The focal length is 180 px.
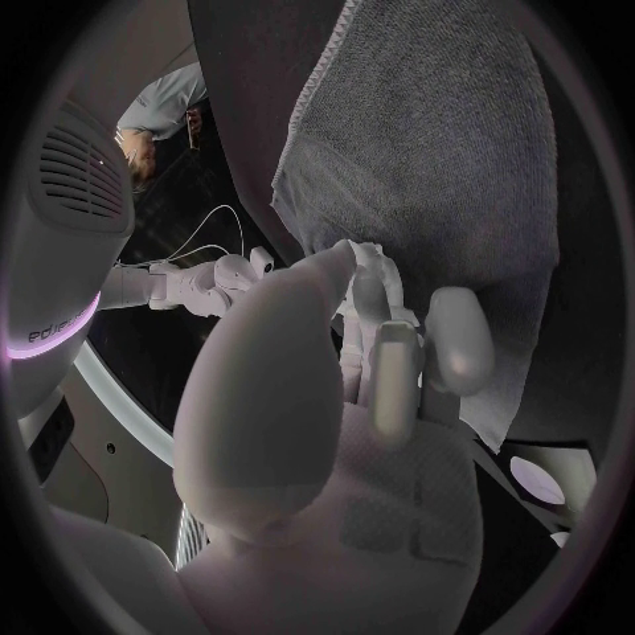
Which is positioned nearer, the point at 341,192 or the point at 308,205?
the point at 341,192

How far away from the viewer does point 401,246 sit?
112mm

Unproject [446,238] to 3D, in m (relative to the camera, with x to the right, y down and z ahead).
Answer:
(0.067, -0.034, 0.078)

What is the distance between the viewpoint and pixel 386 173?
0.084 metres

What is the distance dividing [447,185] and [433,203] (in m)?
0.012

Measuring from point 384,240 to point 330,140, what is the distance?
0.067m

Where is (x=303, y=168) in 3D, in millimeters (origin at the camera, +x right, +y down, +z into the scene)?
(-14, -102, 133)

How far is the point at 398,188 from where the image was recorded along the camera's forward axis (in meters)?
0.084

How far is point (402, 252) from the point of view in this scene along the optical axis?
4.48 inches

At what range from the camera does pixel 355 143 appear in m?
0.084

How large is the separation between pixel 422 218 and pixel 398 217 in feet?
0.055

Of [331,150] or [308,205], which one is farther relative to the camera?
[308,205]

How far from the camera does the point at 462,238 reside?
0.070m

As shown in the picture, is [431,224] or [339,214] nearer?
[431,224]

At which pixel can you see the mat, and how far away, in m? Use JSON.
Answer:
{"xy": [438, 147], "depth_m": 0.052}

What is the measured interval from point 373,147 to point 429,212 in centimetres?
4.0

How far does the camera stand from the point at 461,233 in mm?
69

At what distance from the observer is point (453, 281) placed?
0.300ft
